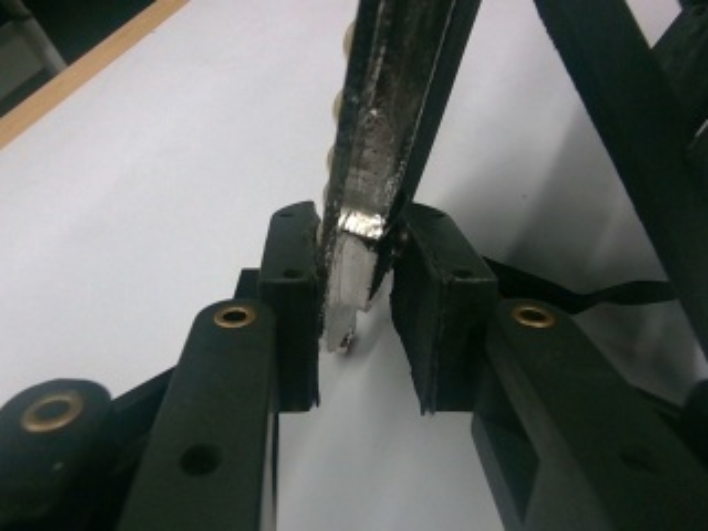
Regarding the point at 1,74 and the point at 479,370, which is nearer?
the point at 479,370

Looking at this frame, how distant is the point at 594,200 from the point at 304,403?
0.497ft

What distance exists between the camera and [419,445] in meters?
0.142

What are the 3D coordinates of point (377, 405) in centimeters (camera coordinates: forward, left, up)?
(15.2, -0.7, -4.4)

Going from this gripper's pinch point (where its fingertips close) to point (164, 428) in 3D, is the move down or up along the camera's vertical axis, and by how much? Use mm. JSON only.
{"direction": "down", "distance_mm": 23}

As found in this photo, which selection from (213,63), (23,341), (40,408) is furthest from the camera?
(213,63)

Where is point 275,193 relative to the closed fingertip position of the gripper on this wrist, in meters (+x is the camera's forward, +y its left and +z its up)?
(0.120, 0.036, 0.030)

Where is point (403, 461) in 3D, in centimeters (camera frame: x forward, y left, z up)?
(14.0, -1.4, -5.7)

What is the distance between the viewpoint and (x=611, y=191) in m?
0.190

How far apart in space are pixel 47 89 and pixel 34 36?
1.203 metres

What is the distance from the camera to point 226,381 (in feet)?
0.204

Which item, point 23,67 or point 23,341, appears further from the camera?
point 23,67

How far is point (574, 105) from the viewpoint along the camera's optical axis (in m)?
0.228

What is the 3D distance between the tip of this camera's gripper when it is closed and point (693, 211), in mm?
79

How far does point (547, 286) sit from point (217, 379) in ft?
0.442

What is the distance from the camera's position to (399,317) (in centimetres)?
10.4

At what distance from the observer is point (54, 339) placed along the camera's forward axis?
0.639ft

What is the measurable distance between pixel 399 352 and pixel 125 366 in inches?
4.13

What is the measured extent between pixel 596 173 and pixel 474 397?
14.6 centimetres

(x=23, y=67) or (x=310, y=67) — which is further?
(x=23, y=67)

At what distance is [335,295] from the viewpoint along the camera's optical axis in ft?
0.317

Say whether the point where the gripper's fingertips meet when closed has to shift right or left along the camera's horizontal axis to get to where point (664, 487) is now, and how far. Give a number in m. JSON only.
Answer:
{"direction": "right", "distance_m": 0.032}

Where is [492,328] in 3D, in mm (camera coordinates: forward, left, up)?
(80, -22, -10)

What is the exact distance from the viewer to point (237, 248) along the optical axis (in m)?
0.209

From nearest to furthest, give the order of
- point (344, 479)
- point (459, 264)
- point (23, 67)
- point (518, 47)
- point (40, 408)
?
point (40, 408)
point (459, 264)
point (344, 479)
point (518, 47)
point (23, 67)

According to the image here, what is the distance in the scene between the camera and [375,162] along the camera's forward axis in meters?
0.081
